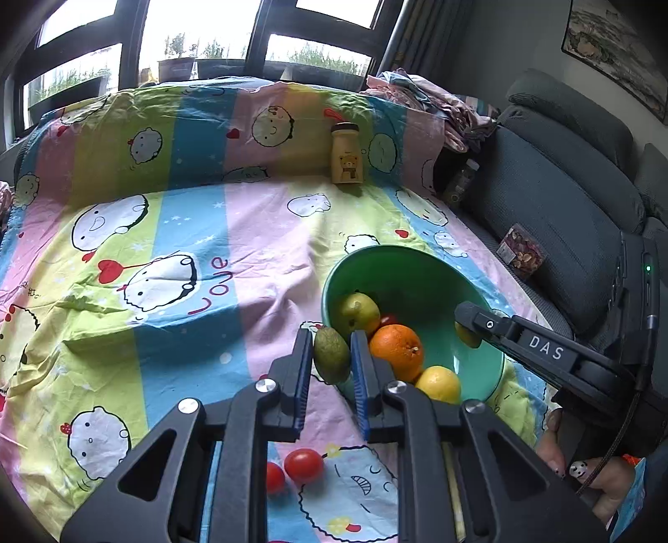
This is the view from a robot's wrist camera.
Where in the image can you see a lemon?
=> 438,384
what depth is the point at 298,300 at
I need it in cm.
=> around 27.6 cm
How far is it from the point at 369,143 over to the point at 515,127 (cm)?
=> around 59.2 cm
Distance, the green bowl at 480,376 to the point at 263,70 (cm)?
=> around 130.1 cm
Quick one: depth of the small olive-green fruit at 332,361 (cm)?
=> around 11.1 cm
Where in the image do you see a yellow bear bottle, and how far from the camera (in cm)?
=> 346,154, 48.9 cm
